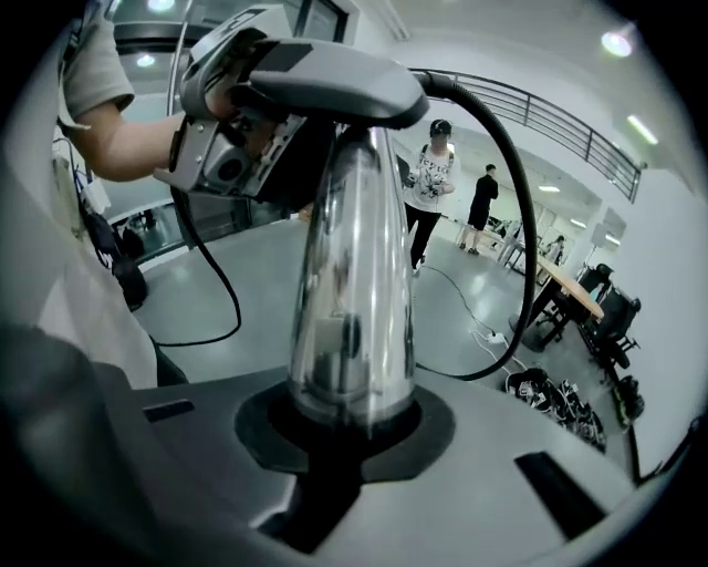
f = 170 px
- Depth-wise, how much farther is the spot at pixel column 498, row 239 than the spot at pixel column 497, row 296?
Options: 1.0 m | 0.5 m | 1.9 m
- 1.0 m
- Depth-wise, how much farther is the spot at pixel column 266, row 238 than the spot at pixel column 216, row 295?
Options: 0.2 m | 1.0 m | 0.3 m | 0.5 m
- 1.0 m
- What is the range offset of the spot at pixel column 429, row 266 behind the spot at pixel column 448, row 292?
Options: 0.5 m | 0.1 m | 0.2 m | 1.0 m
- 0.5 m
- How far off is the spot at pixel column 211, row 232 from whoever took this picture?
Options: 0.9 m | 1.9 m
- 1.9 m
